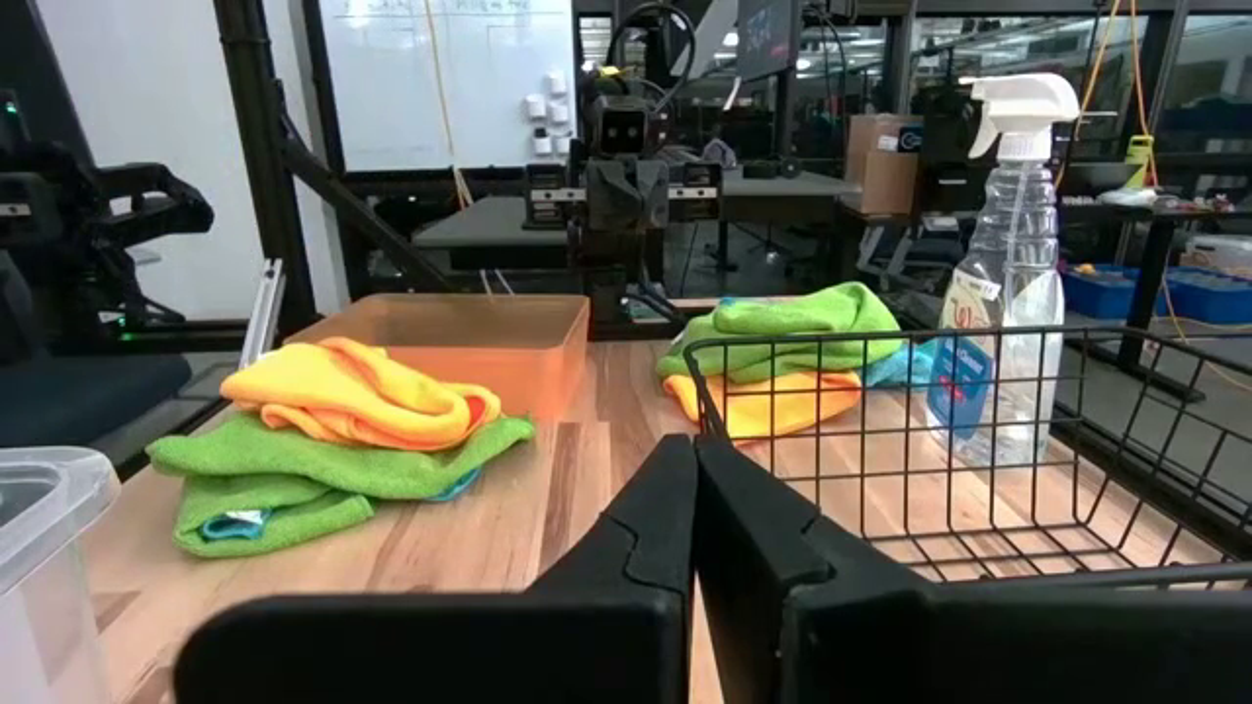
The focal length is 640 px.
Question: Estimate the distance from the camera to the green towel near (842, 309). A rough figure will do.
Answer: 23 inches.

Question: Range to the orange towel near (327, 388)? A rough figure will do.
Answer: 18 inches.

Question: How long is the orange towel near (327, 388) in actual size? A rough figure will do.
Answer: 7 inches.

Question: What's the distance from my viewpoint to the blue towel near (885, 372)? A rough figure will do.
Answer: 23 inches.

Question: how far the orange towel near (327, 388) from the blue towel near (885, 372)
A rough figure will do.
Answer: 19 inches.

